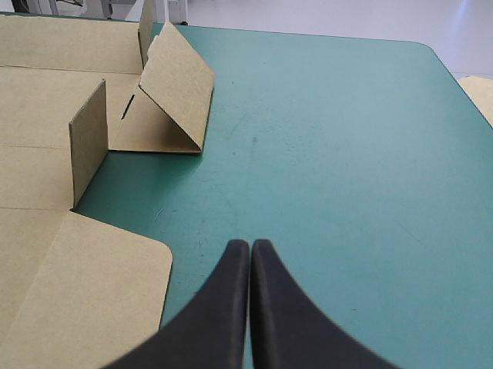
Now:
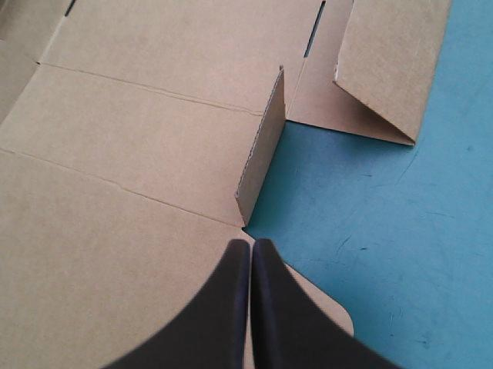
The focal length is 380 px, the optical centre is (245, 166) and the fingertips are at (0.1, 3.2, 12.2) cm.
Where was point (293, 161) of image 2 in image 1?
[115, 172]
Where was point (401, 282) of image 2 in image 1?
[204, 223]
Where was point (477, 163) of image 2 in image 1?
[240, 158]
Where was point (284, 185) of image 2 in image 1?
[108, 186]
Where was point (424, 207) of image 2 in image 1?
[213, 183]
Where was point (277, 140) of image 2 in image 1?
[102, 157]
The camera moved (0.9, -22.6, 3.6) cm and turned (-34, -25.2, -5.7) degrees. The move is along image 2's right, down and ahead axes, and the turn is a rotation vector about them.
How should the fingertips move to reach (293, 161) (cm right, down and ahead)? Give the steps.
In image 1: (115, 172)
Lens distortion: small
Without the rotation = (115, 172) rotated by (34, 25.2, 5.7) degrees = (297, -86)
Parallax in y = -86 - 161 = -247 px
Pixels from centre = -86 - 166 = -252 px
Depth = (focal length · move down - pixels from centre · move ahead) / parallax = (380 · (-22.6) - (-252) · 3.6) / (-247) = (-8588 - (-907.2)) / (-247) = -7680.8 / (-247) = 31.1 cm
Right of the camera = (x - centre x) · depth / focal length = (293 - 245) · 31.1 / 380 = 3.9 cm
Down from the camera = (y - centre y) · depth / focal length = (161 - 166) · 31.1 / 380 = -0.4 cm
Offset = (right, down, depth) - fingertips = (3.9, -0.4, 31.1) - (0.1, 3.2, 12.2) = (3.8, -3.6, 18.9) cm
Between the fingers? no
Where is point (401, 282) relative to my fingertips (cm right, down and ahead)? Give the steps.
In image 1: (204, 223)
Lens distortion: small
Without the rotation = (204, 223) rotated by (34, 25.2, 5.7) degrees = (393, -18)
Parallax in y = -18 - 282 = -300 px
Pixels from centre = -18 - 166 = -184 px
Depth = (focal length · move down - pixels from centre · move ahead) / parallax = (380 · (-22.6) - (-184) · 3.6) / (-300) = (-8588 - (-662.4)) / (-300) = -7925.6 / (-300) = 26.4 cm
Right of the camera = (x - centre x) · depth / focal length = (401 - 245) · 26.4 / 380 = 10.8 cm
Down from the camera = (y - centre y) · depth / focal length = (282 - 166) · 26.4 / 380 = 8.1 cm
Offset = (right, down, depth) - fingertips = (10.8, 8.1, 26.4) - (0.1, 3.2, 12.2) = (10.7, 4.9, 14.2) cm
Between the fingers? no
